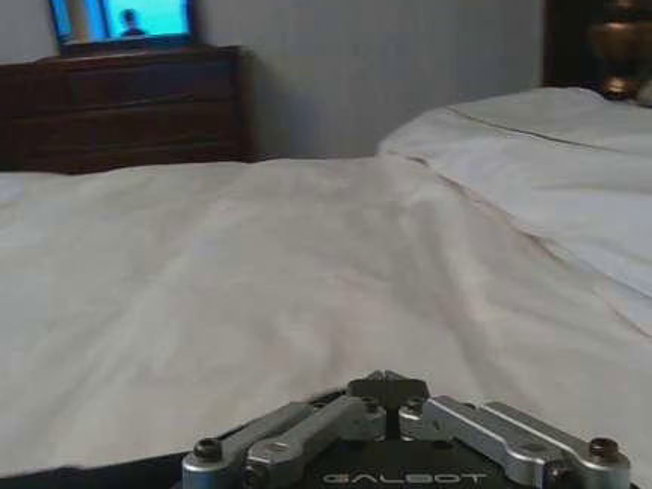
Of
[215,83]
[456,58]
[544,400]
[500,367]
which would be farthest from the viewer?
[456,58]

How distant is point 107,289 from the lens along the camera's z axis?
1.893 feet

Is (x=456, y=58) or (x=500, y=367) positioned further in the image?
(x=456, y=58)

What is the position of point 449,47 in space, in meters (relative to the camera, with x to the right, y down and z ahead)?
(0.652, -1.040, 3.111)

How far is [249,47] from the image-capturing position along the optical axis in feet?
10.100

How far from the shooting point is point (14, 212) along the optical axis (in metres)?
0.919

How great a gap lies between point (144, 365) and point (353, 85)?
9.518 feet

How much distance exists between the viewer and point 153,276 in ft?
1.959

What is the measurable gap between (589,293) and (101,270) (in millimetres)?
480

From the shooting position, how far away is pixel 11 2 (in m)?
2.958

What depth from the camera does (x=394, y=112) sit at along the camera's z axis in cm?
320.1

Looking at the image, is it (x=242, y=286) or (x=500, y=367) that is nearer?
(x=500, y=367)

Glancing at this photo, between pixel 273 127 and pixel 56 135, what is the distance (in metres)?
1.062

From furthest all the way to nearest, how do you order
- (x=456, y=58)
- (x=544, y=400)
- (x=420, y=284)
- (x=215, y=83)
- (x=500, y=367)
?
1. (x=456, y=58)
2. (x=215, y=83)
3. (x=420, y=284)
4. (x=500, y=367)
5. (x=544, y=400)

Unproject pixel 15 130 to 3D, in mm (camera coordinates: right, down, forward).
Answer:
(-1364, -502, 2675)

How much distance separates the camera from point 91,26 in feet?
9.810

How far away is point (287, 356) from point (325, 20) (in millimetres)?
2911

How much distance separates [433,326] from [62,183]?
891 millimetres

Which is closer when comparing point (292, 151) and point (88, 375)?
point (88, 375)

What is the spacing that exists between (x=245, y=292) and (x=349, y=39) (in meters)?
2.802

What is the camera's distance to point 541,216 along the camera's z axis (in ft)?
1.910

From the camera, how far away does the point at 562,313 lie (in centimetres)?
46.9

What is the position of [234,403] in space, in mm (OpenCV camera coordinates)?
(-56, 99, 370)
